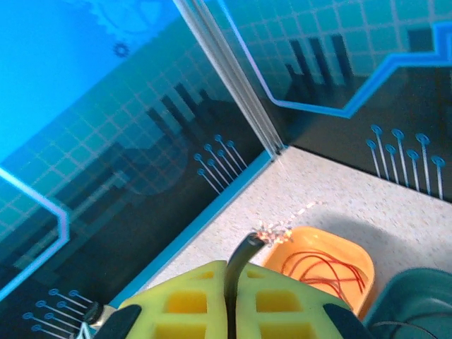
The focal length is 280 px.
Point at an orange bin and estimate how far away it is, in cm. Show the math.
Location: (320, 246)
Edge pixels: (286, 242), (374, 289)
Apparent size = √((374 − 286)² + (289 − 242)²) = 100 px
Physical size ≈ 15.7 cm
Distance from the camera = focal length × physical size / apparent size = 280 × 15.7 / 100 = 44.0 cm
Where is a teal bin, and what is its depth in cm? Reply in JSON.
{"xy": [417, 298], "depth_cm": 36.7}
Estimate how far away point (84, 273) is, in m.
0.661
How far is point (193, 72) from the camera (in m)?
0.641
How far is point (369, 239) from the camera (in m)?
0.469
